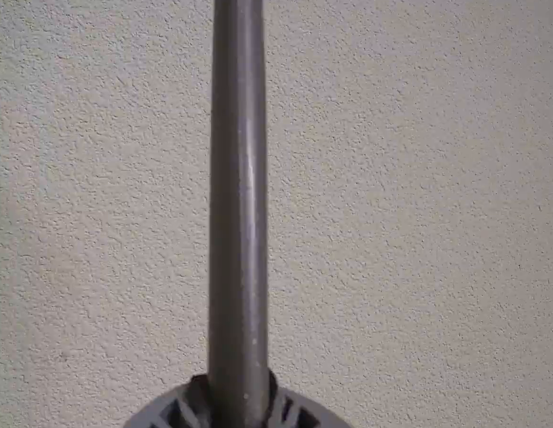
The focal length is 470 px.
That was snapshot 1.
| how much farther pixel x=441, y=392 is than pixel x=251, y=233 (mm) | 268 |
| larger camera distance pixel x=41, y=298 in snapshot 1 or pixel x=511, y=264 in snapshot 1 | pixel x=511, y=264 in snapshot 1 |
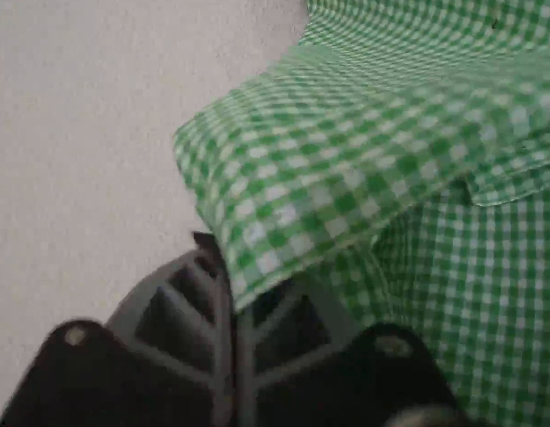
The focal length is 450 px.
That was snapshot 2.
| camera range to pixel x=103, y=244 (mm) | 214 |
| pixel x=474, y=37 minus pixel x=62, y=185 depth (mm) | -36 |
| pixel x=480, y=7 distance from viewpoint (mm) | 160 |
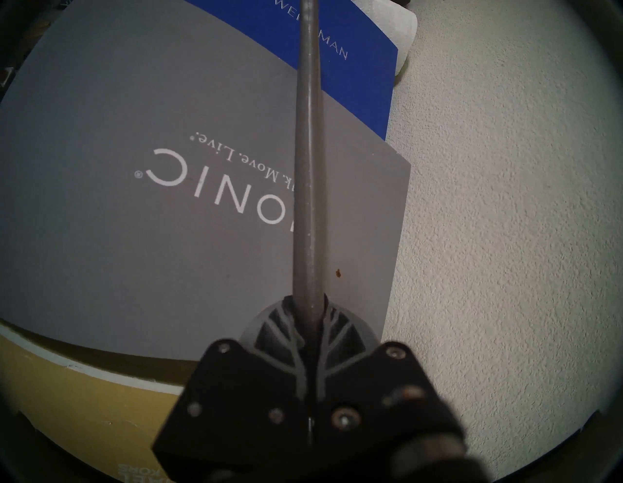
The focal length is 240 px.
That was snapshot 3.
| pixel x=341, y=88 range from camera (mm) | 209 |
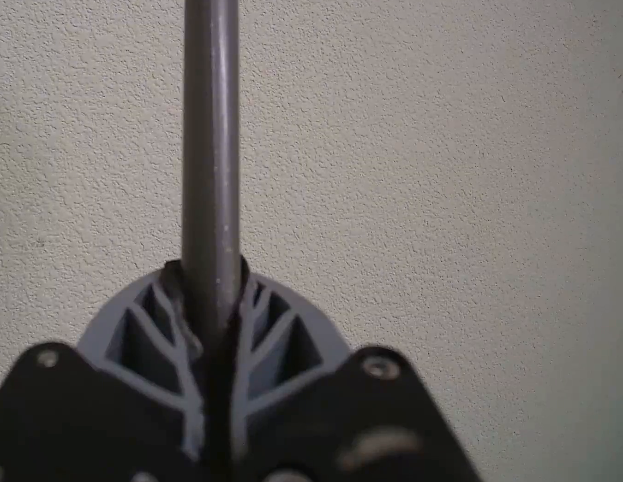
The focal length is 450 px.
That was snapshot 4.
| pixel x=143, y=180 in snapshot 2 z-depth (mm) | 227 |
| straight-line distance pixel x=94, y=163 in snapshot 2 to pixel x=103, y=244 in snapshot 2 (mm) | 40 |
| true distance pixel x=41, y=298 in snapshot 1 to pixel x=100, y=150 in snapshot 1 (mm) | 98 |
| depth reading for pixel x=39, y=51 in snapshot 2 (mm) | 194 |
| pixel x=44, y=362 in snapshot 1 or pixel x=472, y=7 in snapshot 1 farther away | pixel x=472, y=7 in snapshot 1 |
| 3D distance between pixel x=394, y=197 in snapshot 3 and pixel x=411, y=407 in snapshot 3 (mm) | 178 |
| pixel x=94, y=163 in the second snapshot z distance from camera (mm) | 211 |
